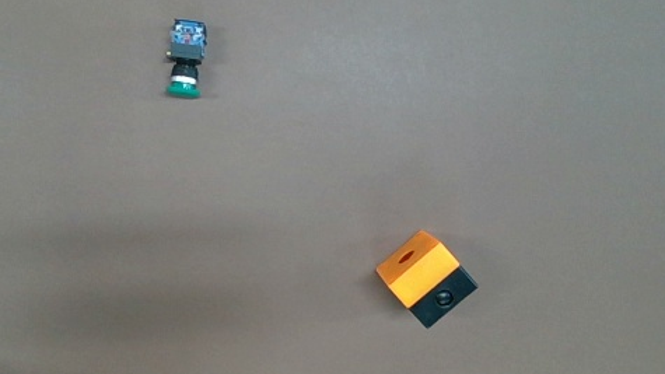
Input: To grasp the orange-and-black block, what opening width is needed (cm)?
Output: 9 cm
Input: What's the z-distance of the orange-and-black block from the camera (cm)?
Output: Approximately 57 cm.
